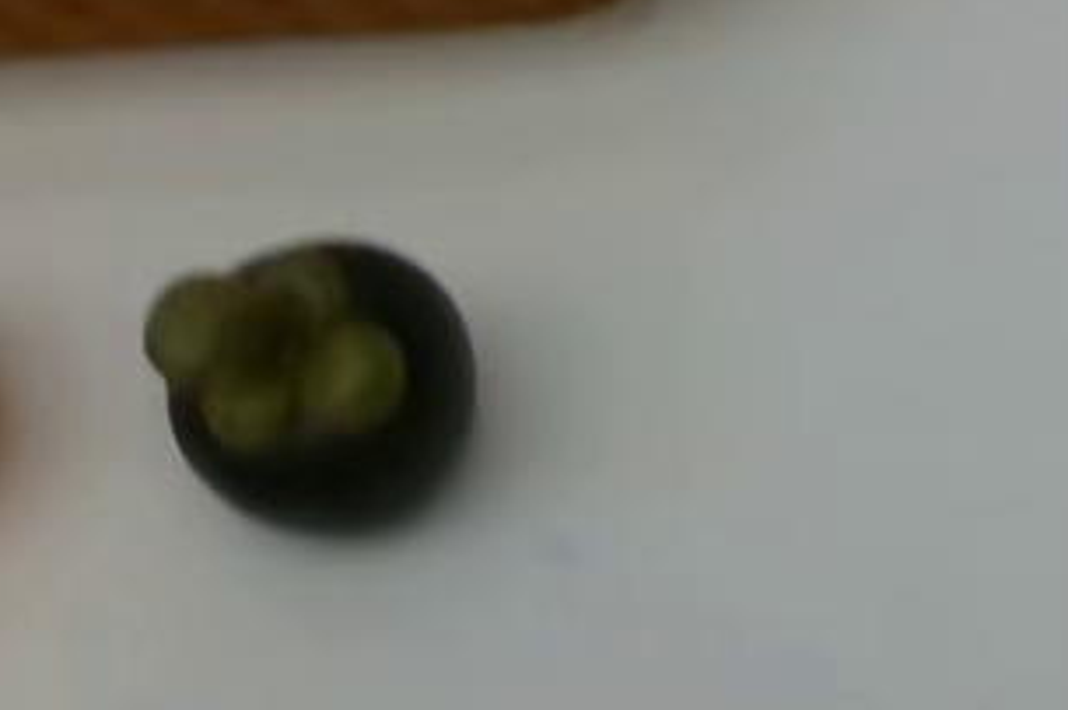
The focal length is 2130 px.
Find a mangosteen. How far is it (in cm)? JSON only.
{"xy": [313, 361], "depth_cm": 40.1}
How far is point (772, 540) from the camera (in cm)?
42.5
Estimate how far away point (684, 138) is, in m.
0.497
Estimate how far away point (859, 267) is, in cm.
46.5
